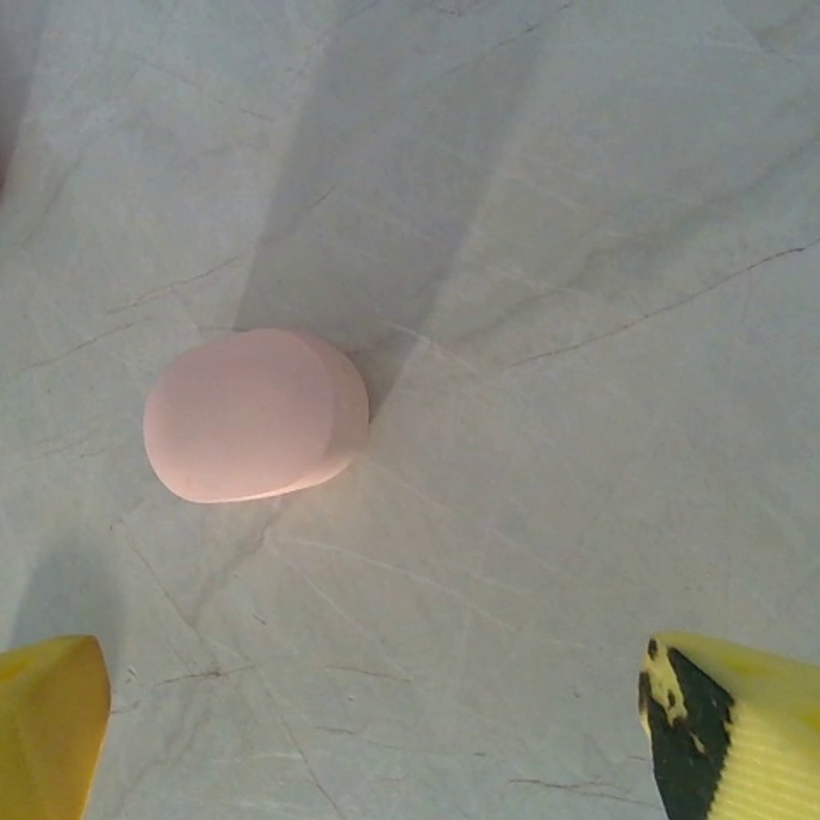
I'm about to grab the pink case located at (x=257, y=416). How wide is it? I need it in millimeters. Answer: around 40 millimeters
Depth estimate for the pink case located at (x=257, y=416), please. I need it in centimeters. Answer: around 16.3 centimeters
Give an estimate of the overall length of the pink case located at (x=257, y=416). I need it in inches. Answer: around 2.4 inches
